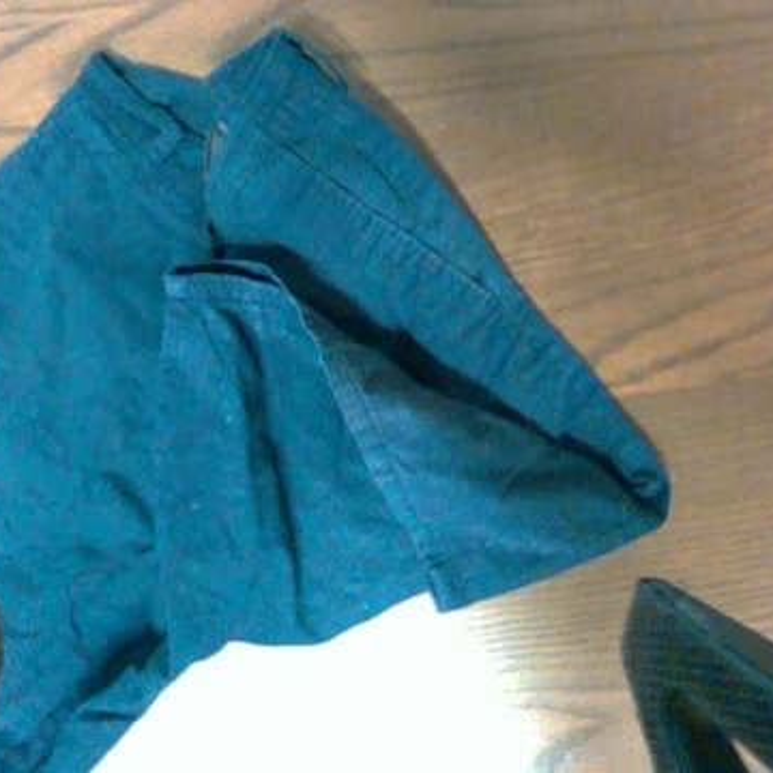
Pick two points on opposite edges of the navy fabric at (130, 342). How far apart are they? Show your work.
Real size ≈ 34.5 cm
Edge pixels: (41, 127), (254, 641)
Size in pixels = sqrt((254 - 41)^2 + (641 - 127)^2) = 556 px
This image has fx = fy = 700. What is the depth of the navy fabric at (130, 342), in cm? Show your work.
Distance = focal length * real size / size in pixels = 700 * 34.5 / 556 = 43.4 cm
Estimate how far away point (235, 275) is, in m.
0.417
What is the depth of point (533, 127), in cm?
41.2
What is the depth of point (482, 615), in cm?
39.8
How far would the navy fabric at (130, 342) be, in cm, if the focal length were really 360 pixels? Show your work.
Distance = focal length * real size / size in pixels = 360 * 34.5 / 556 = 22.3 cm
